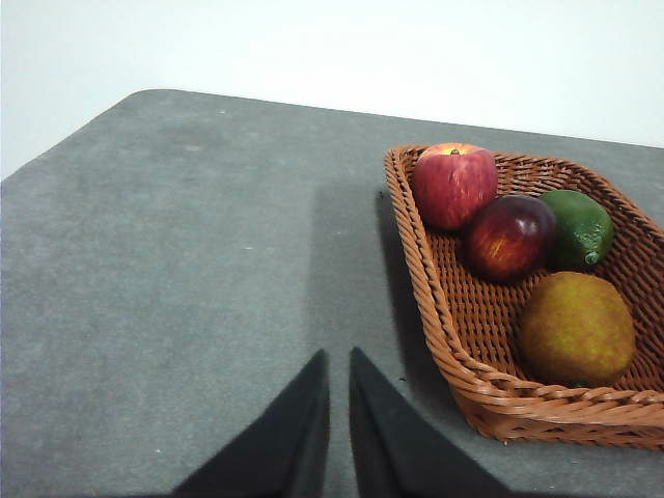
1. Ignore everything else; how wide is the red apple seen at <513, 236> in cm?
6.8
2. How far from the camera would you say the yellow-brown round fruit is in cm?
24.9
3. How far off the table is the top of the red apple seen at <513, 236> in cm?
6.8
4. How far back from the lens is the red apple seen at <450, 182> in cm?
36.3
